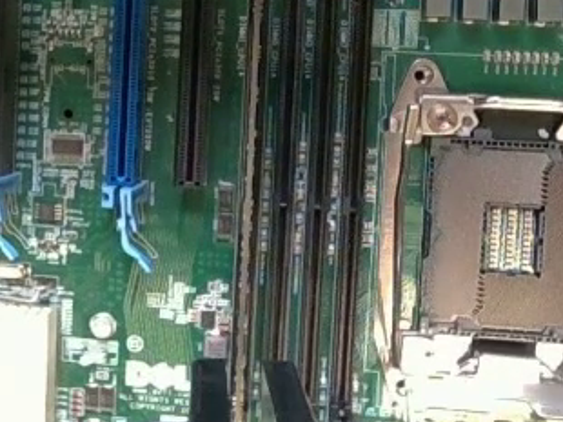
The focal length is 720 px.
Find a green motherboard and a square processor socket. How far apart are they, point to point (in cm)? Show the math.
Green motherboard: pixel (251, 253), depth ≈ 21.8 cm
Square processor socket: pixel (513, 235), depth ≈ 21.1 cm
Gap across the image ≈ 7.7 cm
Depth gap = 21.8 − 21.1 = 0.7 cm
Distance = √(gap across the image² + depth gap²) = √(7.7² + 0.7²) = 7.7 cm
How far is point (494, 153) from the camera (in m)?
0.210
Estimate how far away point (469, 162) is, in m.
0.211
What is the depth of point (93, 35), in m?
0.224
